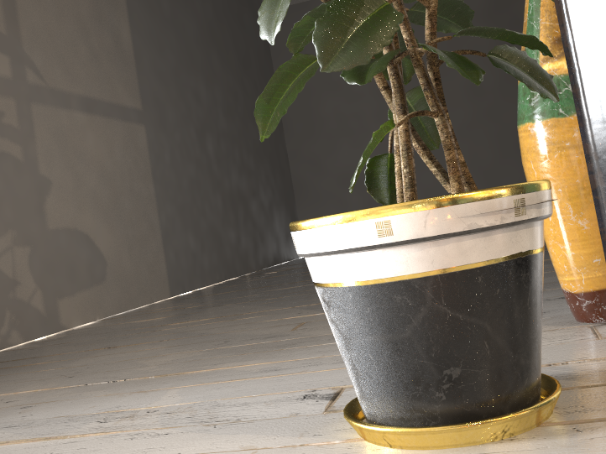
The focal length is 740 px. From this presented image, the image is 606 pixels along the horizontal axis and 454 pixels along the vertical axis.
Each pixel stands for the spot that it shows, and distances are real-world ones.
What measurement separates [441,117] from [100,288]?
3.12 m

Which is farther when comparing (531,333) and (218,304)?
(218,304)

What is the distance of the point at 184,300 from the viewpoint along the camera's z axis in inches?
166

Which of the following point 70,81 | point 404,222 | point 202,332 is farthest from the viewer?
point 70,81

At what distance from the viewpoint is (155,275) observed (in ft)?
14.5

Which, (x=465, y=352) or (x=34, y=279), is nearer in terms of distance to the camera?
(x=465, y=352)

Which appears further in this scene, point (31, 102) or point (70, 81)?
point (70, 81)

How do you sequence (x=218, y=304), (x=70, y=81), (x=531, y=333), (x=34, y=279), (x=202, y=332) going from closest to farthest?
(x=531, y=333) → (x=202, y=332) → (x=34, y=279) → (x=218, y=304) → (x=70, y=81)

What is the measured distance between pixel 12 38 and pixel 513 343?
3108 mm

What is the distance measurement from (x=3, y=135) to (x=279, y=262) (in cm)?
387

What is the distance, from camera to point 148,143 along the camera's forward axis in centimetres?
459

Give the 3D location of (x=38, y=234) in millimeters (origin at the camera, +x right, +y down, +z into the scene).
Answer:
(-1201, 33, 3364)

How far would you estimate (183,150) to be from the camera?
5105mm

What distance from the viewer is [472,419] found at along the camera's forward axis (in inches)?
35.9

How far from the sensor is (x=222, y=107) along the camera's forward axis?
602 centimetres

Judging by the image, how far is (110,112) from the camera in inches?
164

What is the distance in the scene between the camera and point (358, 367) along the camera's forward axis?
970 mm

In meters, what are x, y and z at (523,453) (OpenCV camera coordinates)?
(0.24, 0.25, 0.85)

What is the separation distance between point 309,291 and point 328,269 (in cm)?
246

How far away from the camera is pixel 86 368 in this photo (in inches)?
82.7

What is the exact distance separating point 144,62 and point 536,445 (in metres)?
4.26

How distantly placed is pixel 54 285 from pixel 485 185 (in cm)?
484

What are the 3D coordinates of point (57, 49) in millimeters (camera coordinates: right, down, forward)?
(-1258, -906, 3734)
